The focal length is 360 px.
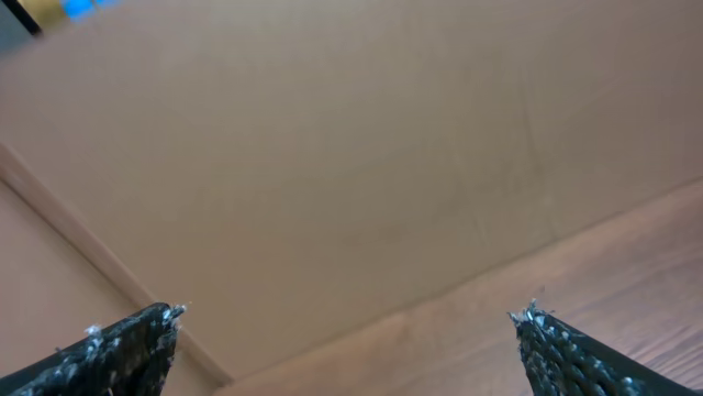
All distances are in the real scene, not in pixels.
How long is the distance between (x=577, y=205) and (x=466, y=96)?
1.170ft

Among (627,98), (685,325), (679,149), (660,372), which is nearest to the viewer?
(660,372)

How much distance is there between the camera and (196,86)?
55.8 centimetres

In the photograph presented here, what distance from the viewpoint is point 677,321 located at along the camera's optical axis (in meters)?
0.55

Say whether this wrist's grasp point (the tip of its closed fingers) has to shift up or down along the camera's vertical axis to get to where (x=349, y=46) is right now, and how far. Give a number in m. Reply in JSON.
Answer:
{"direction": "up", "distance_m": 0.270}

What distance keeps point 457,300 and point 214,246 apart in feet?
1.69

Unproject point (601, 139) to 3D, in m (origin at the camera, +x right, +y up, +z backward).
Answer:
(0.474, 0.113, -0.674)

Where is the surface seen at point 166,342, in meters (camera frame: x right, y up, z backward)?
(-0.048, -0.037, -0.091)

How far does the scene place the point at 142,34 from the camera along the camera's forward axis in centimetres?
51.7

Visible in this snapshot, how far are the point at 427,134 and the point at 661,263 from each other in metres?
0.48

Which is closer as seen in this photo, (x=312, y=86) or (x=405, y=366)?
(x=312, y=86)

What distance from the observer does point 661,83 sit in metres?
0.64

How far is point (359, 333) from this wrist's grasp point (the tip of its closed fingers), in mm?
767

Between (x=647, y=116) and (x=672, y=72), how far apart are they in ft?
0.26

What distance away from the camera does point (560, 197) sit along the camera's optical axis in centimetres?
72.6

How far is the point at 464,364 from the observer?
649mm

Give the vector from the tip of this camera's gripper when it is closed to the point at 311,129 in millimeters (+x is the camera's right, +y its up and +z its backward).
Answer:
(-70, 152, -513)

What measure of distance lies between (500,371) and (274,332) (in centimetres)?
48.2

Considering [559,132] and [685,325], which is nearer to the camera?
[685,325]

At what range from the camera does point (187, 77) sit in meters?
0.55

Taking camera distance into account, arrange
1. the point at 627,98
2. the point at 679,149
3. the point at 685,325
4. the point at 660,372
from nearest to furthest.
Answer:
the point at 660,372 < the point at 685,325 < the point at 627,98 < the point at 679,149

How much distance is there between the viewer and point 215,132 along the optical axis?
59.4cm

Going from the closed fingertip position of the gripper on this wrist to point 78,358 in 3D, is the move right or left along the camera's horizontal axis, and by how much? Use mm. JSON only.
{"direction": "left", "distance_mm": 48}

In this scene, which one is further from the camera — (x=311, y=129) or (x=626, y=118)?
(x=626, y=118)

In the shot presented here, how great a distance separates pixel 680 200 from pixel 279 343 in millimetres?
906

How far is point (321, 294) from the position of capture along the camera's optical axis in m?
0.78

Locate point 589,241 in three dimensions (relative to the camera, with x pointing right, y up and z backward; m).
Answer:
(0.490, -0.088, -0.733)
